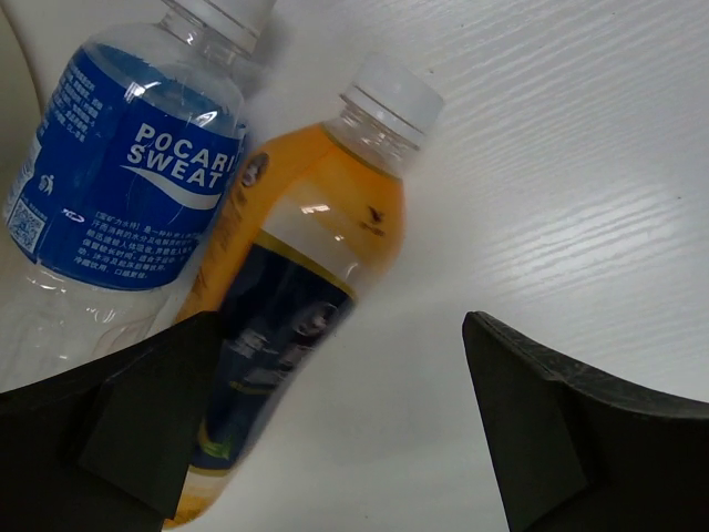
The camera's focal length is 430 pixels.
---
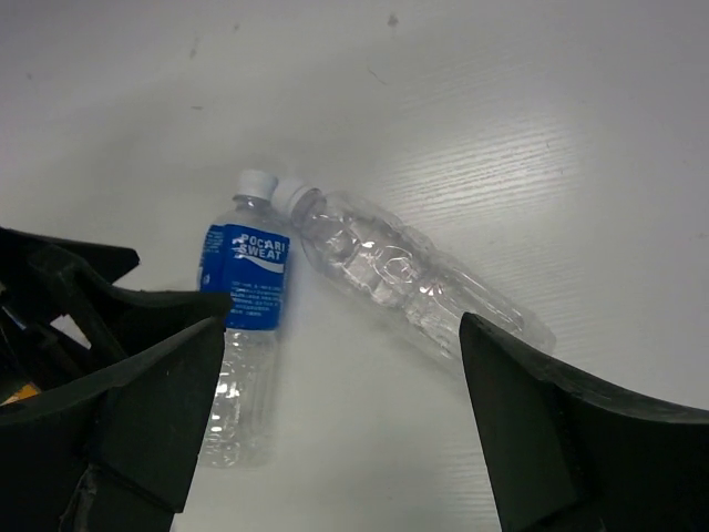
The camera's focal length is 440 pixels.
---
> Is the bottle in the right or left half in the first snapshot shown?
left
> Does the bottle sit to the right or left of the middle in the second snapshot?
left
